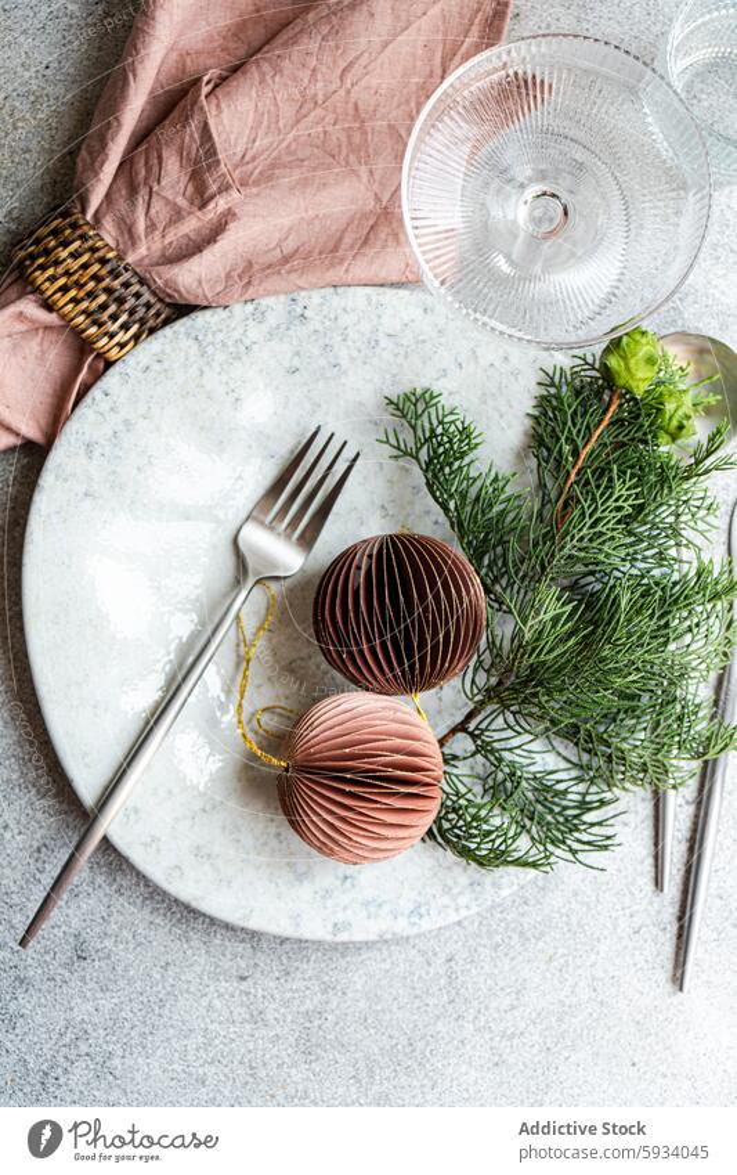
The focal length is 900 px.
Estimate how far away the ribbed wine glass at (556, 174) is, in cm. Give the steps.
Endpoints: (556, 35), (556, 350)
Real size ≈ 13.2 cm
Apparent size = 350 − 35 = 315 px
Depth = focal length × real size / apparent size = 900 × 13.2 / 315 = 37.7 cm
